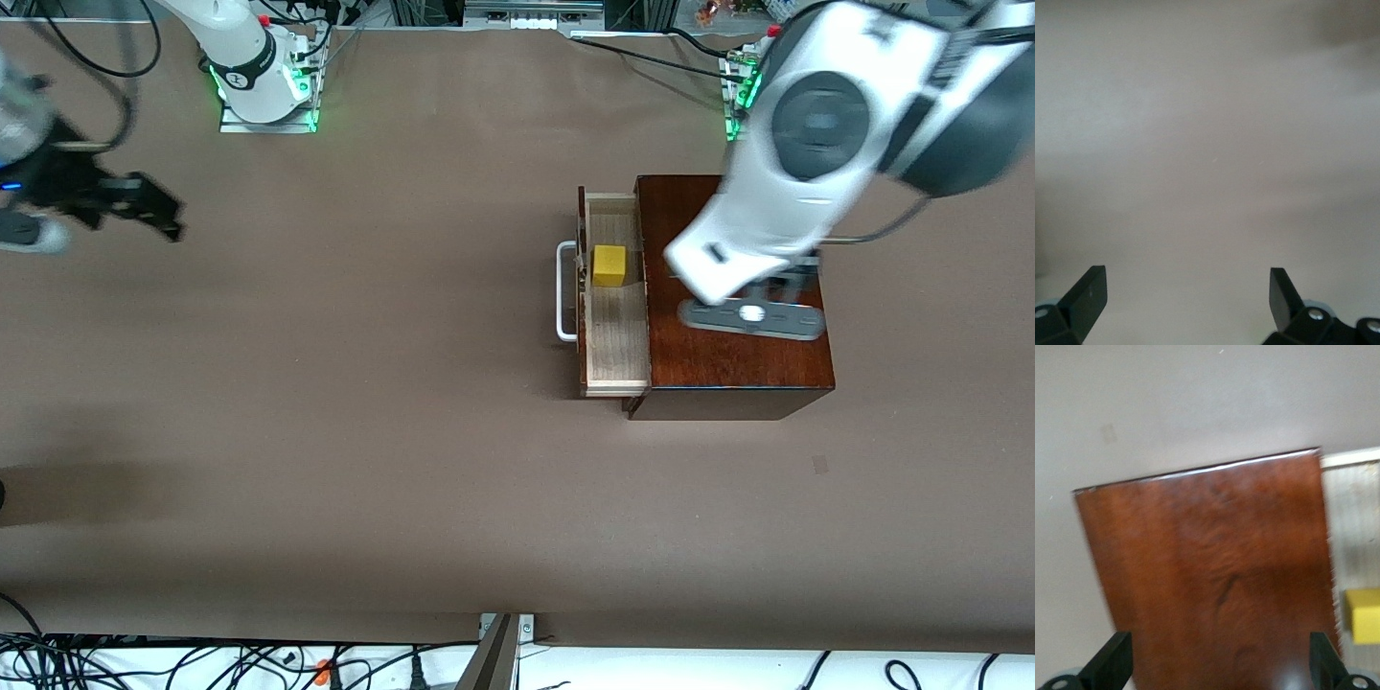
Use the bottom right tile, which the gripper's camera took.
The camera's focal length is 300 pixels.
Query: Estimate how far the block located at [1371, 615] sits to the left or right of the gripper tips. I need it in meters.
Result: right: 0.163 metres
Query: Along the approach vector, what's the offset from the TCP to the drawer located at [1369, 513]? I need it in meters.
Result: 0.215 metres
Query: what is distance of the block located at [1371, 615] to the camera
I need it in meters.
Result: 0.350 metres
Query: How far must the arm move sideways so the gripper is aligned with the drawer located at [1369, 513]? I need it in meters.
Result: right: 0.171 metres
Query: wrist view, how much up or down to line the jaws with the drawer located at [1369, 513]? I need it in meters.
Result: up: 0.058 metres
